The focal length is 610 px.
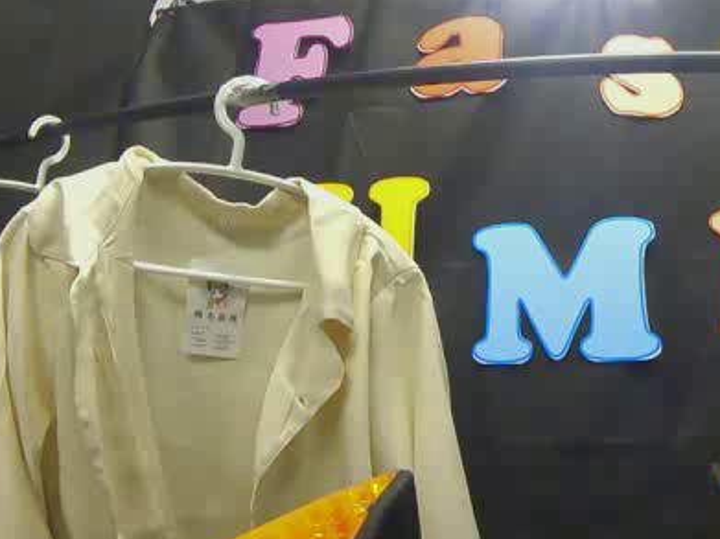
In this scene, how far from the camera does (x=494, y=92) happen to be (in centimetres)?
113.4

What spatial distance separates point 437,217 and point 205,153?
0.577m

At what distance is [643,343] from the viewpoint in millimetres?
948

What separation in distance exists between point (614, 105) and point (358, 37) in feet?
2.009

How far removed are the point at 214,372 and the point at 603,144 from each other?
877mm

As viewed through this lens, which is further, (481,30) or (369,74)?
(481,30)

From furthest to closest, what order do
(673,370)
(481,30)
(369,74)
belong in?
1. (481,30)
2. (673,370)
3. (369,74)

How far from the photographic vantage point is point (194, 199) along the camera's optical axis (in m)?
0.486

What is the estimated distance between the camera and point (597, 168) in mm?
1031

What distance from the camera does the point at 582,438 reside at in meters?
0.966

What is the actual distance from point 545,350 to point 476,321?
141mm

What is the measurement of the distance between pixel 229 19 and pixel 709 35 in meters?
1.183

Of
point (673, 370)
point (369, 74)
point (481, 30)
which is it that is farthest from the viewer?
point (481, 30)

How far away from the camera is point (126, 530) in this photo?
1.293 feet

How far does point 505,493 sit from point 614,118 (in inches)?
33.36

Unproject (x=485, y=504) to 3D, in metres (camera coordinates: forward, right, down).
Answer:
(1.002, 0.199, 0.497)

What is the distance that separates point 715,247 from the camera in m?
0.928

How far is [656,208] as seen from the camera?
0.978 metres

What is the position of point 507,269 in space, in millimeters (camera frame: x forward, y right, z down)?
(1054, 268, 1)

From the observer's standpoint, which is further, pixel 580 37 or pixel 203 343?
pixel 580 37

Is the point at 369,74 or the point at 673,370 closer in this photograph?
the point at 369,74

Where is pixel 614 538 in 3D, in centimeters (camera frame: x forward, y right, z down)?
(91.9, 42.1, 57.9)

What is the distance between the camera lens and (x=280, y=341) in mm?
513
